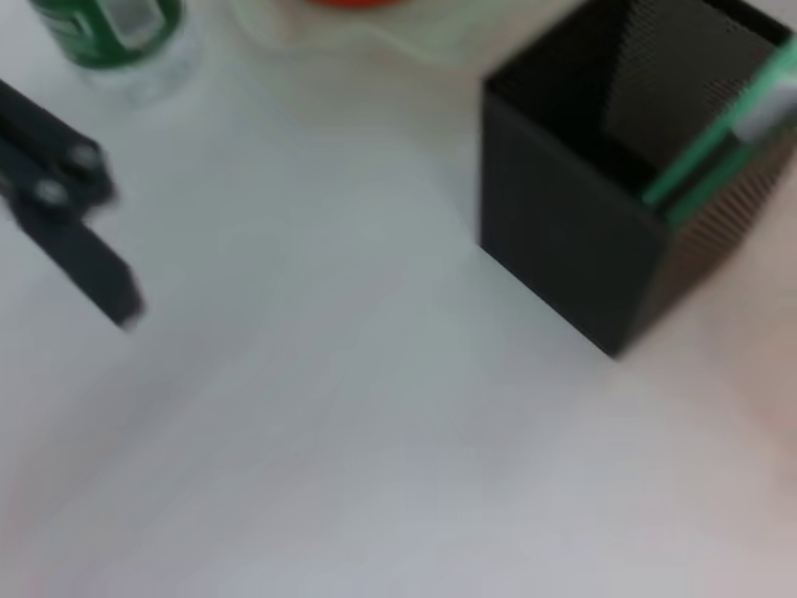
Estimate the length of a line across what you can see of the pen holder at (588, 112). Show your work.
Physical size: about 12.2 cm
Edge pixels: (515, 274), (748, 6)
Apparent size = sqrt((748 - 515)^2 + (274 - 6)^2) = 355 px
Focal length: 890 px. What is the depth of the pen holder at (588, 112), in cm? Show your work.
Distance from the camera = focal length * physical size / apparent size = 890 * 12.2 / 355 = 30.6 cm
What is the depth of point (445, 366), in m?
0.335
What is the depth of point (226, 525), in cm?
32.0
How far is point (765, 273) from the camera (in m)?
0.333
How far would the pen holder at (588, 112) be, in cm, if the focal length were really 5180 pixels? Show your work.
Distance from the camera = focal length * physical size / apparent size = 5180 * 12.2 / 355 = 178.0 cm
